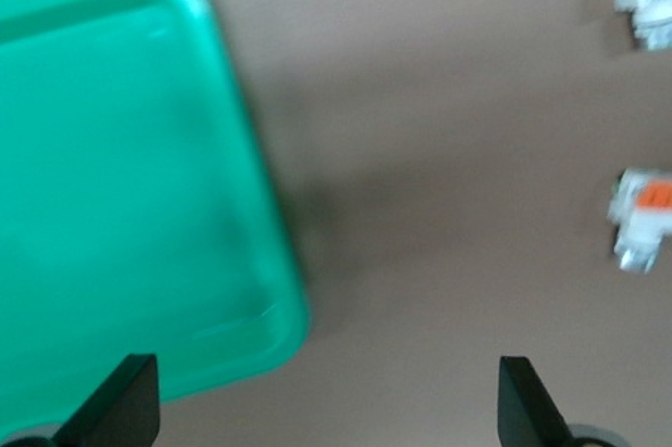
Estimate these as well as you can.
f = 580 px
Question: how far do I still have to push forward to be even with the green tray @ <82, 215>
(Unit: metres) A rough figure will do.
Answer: 0.21 m

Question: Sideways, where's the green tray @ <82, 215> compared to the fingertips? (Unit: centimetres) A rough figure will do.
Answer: Left by 17 cm

